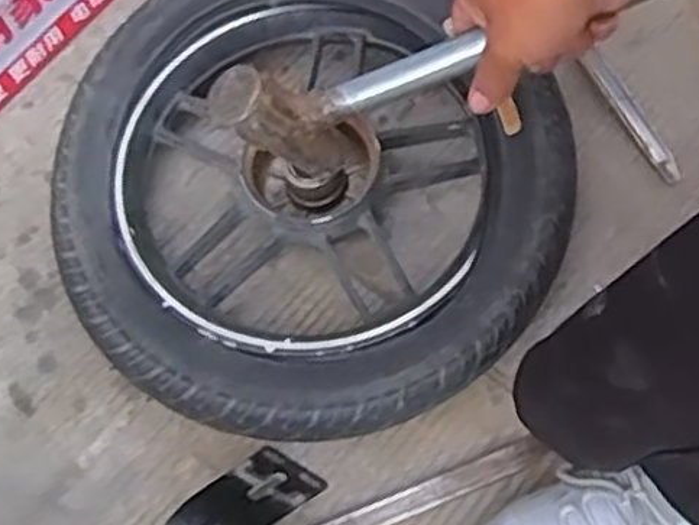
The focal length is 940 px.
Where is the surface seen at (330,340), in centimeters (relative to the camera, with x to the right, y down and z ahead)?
(-1.2, 5.0, 60.2)

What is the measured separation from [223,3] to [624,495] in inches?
17.60

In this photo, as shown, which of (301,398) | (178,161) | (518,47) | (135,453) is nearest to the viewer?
(518,47)

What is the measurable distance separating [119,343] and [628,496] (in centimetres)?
33.1

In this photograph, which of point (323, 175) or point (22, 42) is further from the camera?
point (22, 42)

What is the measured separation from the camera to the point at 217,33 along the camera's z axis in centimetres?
70.4

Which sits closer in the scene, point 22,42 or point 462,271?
point 462,271

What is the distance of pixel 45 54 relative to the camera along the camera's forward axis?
2.563 ft

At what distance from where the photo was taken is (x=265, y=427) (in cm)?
58.9

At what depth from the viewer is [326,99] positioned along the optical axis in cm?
57.1

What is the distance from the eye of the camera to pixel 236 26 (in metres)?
0.706

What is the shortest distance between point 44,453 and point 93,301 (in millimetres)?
117

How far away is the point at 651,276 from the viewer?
1.076 feet

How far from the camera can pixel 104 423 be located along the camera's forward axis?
66.8 centimetres

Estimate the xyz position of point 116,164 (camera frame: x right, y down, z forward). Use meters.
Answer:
(-0.161, -0.068, 0.663)

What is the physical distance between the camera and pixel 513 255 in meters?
0.588

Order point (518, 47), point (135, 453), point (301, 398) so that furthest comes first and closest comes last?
point (135, 453)
point (301, 398)
point (518, 47)

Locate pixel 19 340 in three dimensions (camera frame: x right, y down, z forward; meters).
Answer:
(-0.238, 0.056, 0.699)

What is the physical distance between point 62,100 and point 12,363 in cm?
22.8

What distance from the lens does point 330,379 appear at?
58.7 cm

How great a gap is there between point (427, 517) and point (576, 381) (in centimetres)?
24.1

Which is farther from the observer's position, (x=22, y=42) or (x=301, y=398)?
(x=22, y=42)

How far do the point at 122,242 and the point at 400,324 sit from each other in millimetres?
198
